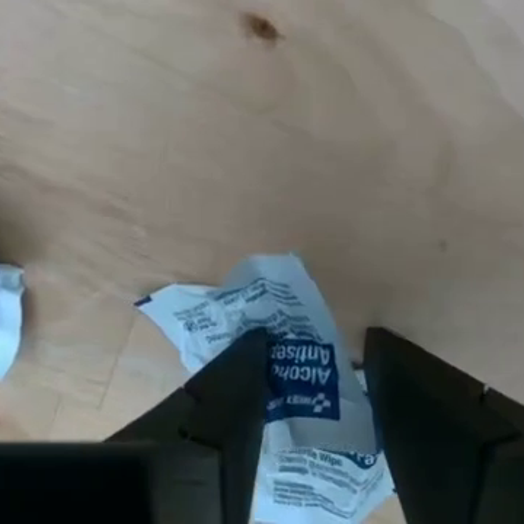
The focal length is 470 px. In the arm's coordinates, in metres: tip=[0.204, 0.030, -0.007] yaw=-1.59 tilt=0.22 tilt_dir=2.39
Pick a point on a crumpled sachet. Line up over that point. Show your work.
Crumpled sachet: at (288, 382)
Where the gripper would land: (312, 344)
Error right in the picture ≈ -0.005 m
Error up in the picture ≈ -0.005 m
Picture right, in the arm's axes = (cos(yaw), sin(yaw)) = (cos(-1.59), sin(-1.59)) = (-0.019, -1.000)
Picture up, in the arm's axes = (-sin(yaw), cos(yaw)) = (1.000, -0.019)
Move = error right * picture right + error up * picture up = -0.005 * (-0.019, -1.000) + (-0.005) * (1.000, -0.019) = (-0.005, 0.005) m
Target = tip + move = (0.204, 0.030) + (-0.005, 0.005) = (0.199, 0.035) m
Length of the move = sqrt((-0.005)^2 + 0.005^2) = 0.007 m
Lined up to begin with (within 0.02 m)? 0.007 < 0.02, so yes
